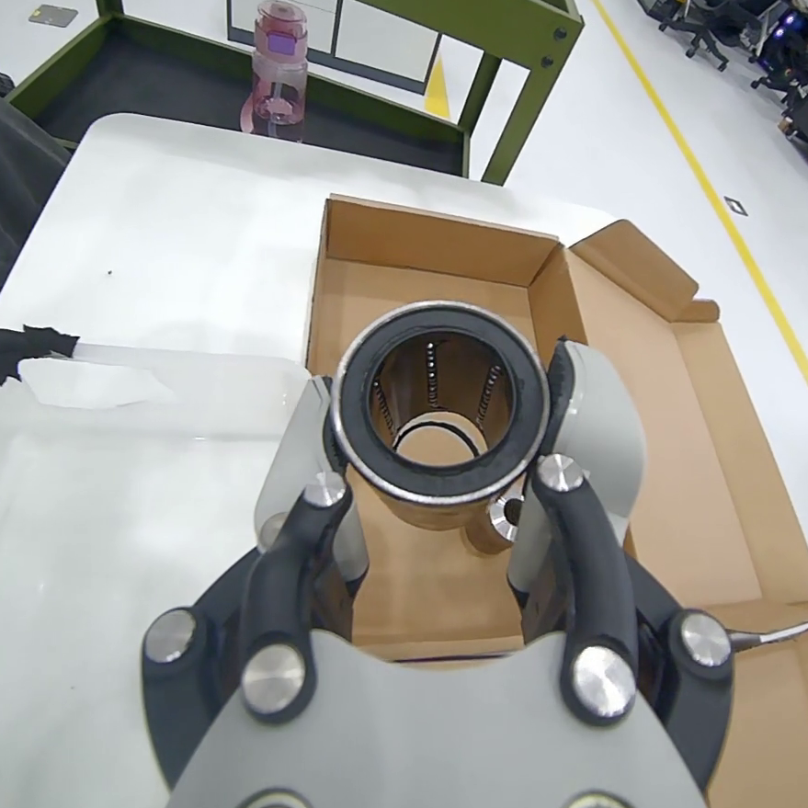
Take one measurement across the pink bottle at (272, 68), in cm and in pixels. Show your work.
Physical size ~ 7.3 cm
Edge pixels: (253, 66), (307, 73)
Size in pixels = sqrt((307 - 253)**2 + (73 - 66)**2) = 54 px
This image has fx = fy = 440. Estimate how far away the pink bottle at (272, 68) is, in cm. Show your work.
Depth = focal length * physical size / size in pixels = 440 * 7.3 / 54 = 59.5 cm
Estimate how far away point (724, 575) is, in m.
0.360
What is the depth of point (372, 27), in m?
1.517
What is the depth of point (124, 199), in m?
0.378
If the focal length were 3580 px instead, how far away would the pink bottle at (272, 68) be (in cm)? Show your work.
Depth = focal length * physical size / size in pixels = 3580 * 7.3 / 54 = 484.0 cm
